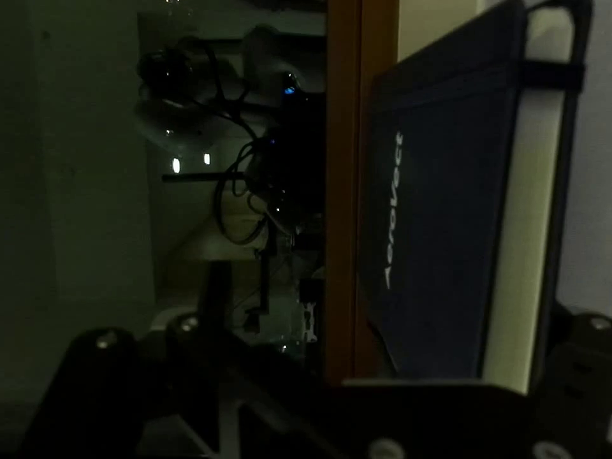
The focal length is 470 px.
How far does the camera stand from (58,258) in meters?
4.002

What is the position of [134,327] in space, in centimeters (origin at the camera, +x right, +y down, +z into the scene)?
(-141.9, 80.9, 376.3)

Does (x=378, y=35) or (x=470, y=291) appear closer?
(x=470, y=291)

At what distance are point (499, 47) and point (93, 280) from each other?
14.533 feet

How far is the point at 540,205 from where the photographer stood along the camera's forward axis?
0.117m

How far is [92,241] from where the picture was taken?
13.194ft

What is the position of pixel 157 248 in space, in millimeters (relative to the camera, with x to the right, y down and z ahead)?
(-1364, 173, 4207)

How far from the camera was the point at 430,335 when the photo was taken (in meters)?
0.179

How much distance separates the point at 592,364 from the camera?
98 millimetres

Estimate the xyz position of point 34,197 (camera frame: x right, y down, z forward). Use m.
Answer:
(-2.282, -0.266, 3.782)

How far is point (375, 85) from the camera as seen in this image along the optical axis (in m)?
0.291

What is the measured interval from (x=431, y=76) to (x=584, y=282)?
100 mm

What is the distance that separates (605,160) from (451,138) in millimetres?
70

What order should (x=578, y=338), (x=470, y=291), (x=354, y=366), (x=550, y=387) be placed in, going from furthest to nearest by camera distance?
(x=354, y=366) > (x=470, y=291) > (x=578, y=338) > (x=550, y=387)

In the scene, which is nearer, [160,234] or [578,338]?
[578,338]

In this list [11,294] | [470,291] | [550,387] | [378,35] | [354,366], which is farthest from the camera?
[11,294]

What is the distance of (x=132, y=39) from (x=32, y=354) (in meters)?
2.634

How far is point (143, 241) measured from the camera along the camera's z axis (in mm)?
4074

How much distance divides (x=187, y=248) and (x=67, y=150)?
1.408 m

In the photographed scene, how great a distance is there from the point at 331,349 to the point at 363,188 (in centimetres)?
13.3

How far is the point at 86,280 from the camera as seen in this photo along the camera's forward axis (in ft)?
13.305

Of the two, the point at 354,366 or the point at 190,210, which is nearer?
the point at 354,366

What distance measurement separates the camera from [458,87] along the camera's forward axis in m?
0.147
